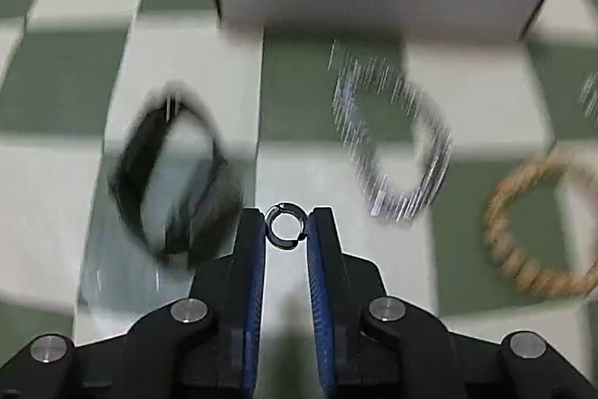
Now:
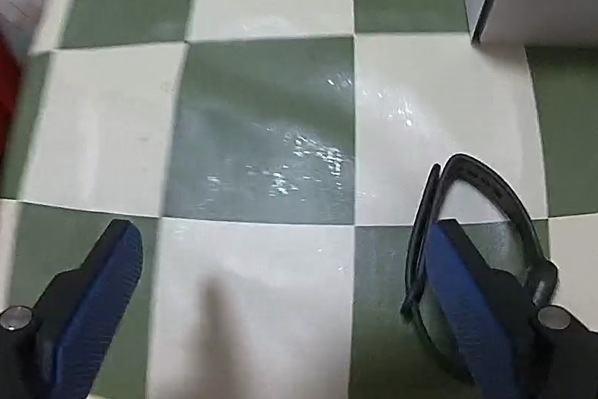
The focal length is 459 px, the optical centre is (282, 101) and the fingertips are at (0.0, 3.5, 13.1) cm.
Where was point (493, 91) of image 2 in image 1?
[228, 58]
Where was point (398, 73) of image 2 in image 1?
[159, 44]
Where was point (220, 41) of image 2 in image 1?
[47, 20]
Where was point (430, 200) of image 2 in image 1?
[151, 136]
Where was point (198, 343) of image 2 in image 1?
out of view
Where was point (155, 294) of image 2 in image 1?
out of view
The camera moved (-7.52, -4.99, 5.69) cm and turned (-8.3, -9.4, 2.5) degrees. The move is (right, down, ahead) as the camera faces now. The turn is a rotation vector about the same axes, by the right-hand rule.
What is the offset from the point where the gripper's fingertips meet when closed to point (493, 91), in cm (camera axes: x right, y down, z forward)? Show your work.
In image 1: (228, 58)
Lens distortion: too large to triangulate
Estimated depth ≈ 16.9 cm
Right of the camera ≈ 8.4 cm
Down from the camera ≈ -0.4 cm
Offset = (right, down, depth) − fingertips = (8.4, -0.4, 16.9) − (0.0, 3.5, 13.1) = (8.4, -3.9, 3.8) cm
If I closed now, would that point be between the fingertips? no
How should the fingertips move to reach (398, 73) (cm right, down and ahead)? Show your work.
In image 1: (159, 44)
Lens distortion: small
With the camera's turn undone = (159, 44) rotated by (8.3, 9.4, -2.5) degrees = (231, -19)
Parallax in x = 231 − 398 = -167 px
Pixels from centre = 231 − 282 = -51 px
Depth = (focal length × move right − pixels from centre × move ahead) ÷ parallax = (459 × (-7.52) − (-51) × 5.69) ÷ (-167) = (-3451.68 − (-290.19)) ÷ (-167) = -3161.49 ÷ (-167) = 18.9 cm
Right of the camera = (x − centre x) × depth ÷ focal length = (398 − 282) × 18.9 ÷ 459 = 4.8 cm
Down from the camera = (y − centre y) × depth ÷ focal length = (73 − 101) × 18.9 ÷ 459 = -1.2 cm
Offset = (right, down, depth) − fingertips = (4.8, -1.2, 18.9) − (0.0, 3.5, 13.1) = (4.8, -4.7, 5.8) cm
If I closed now, would that point be between the fingertips? no
